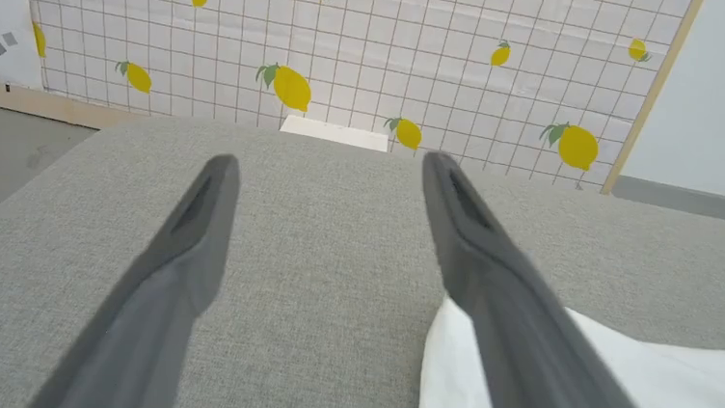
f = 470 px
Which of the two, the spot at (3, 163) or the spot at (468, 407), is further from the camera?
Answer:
spot at (3, 163)
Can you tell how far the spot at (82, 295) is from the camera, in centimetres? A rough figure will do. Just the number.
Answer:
27
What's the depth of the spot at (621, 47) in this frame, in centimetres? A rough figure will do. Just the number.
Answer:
88
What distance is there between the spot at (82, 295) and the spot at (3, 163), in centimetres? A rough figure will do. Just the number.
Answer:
91
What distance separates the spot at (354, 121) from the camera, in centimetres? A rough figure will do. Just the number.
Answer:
100
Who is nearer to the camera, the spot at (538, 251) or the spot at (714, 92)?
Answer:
spot at (538, 251)
